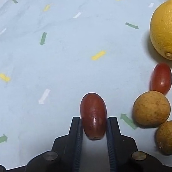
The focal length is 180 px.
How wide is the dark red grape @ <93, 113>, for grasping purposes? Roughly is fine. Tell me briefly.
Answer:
Around 18 millimetres across.
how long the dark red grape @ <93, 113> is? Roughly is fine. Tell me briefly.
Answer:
About 34 millimetres, I think.
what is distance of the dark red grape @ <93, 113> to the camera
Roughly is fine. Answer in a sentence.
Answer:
The dark red grape @ <93, 113> sits about 118 millimetres away.
